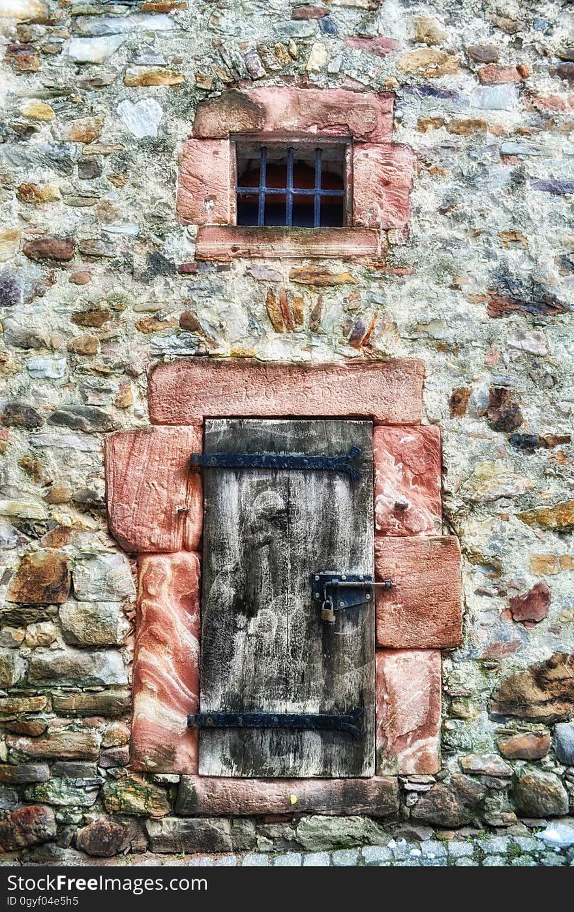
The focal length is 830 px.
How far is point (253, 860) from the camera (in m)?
3.42
